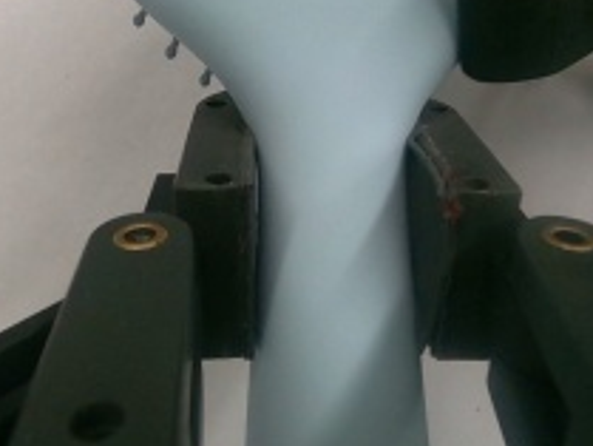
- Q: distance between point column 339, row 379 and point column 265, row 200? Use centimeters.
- distance from point column 339, row 379 to point column 265, row 200 is roughly 2.7 centimeters
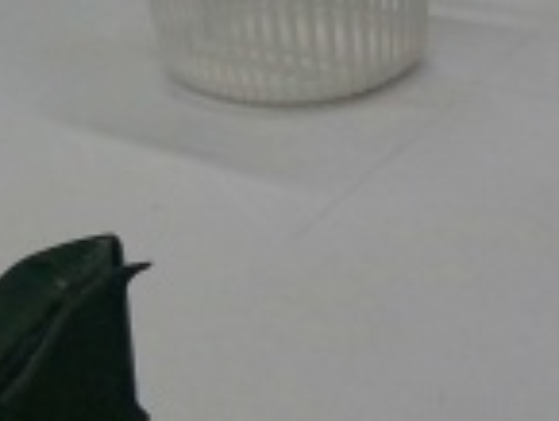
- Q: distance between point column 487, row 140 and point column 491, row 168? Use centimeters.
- distance from point column 487, row 140 to point column 491, row 168 is roughly 2.2 centimeters
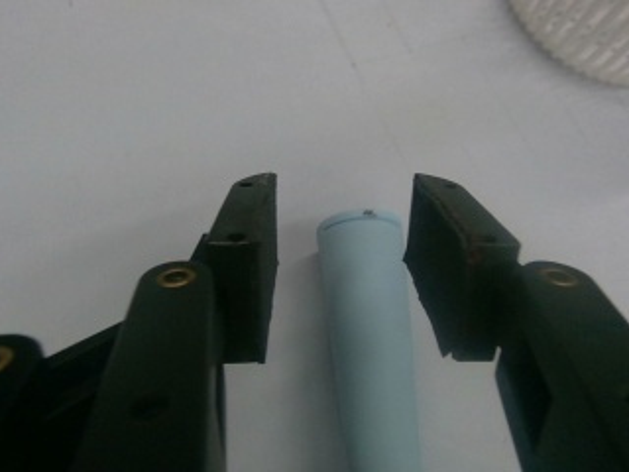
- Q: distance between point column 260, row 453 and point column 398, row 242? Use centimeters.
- distance from point column 260, row 453 to point column 398, row 242 is roughly 8.5 centimeters
